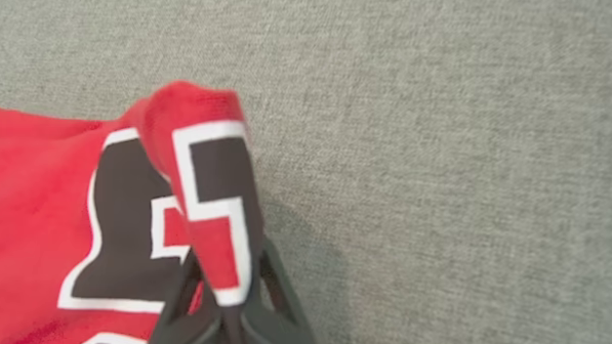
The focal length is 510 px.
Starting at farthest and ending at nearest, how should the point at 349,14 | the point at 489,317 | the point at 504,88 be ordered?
the point at 349,14 > the point at 504,88 > the point at 489,317

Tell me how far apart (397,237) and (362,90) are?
0.152 ft

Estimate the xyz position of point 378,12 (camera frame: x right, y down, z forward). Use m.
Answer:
(0.022, -0.050, 0.169)

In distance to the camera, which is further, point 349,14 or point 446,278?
point 349,14

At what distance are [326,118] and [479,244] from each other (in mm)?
55

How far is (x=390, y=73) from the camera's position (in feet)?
0.515

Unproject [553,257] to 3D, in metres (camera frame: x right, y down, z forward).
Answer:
(0.055, 0.020, 0.124)

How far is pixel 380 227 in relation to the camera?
0.449 ft

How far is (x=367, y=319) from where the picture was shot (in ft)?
0.420

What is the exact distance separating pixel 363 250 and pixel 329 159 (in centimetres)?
2.9

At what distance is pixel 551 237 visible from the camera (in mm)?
126

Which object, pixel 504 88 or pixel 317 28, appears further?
pixel 317 28

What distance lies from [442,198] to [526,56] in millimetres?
45

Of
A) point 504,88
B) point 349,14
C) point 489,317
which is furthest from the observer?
point 349,14

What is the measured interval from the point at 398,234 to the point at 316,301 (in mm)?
27

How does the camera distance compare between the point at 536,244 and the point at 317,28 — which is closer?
the point at 536,244

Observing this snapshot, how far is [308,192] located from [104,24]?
0.128m

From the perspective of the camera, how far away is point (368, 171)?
0.145 meters

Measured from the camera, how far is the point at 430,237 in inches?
5.22

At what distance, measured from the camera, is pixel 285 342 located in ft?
0.238

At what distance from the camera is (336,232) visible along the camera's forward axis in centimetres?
13.9

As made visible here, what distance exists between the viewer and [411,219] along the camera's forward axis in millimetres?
136

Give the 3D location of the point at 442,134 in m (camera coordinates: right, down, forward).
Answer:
(0.036, -0.010, 0.144)
